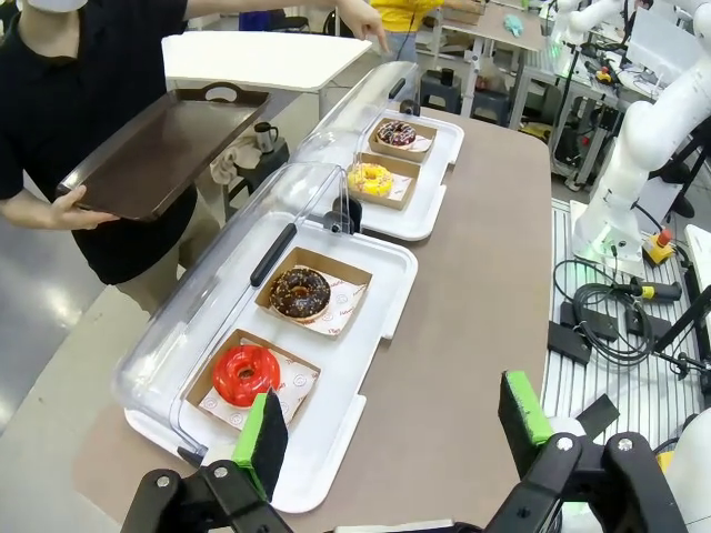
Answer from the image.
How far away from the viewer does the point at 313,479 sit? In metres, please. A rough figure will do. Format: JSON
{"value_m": 0.45}
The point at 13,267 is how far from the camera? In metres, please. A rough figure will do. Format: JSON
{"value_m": 1.75}
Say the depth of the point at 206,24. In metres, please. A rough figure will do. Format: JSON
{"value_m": 3.89}
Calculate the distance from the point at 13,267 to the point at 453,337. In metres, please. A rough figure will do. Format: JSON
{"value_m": 2.43}
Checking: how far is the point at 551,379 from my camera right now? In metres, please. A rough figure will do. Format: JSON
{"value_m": 0.72}
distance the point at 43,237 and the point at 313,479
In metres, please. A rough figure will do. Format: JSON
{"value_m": 2.38}
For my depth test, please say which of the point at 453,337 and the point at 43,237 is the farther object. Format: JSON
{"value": "point at 43,237"}
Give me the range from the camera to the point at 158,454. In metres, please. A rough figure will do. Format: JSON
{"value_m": 0.46}
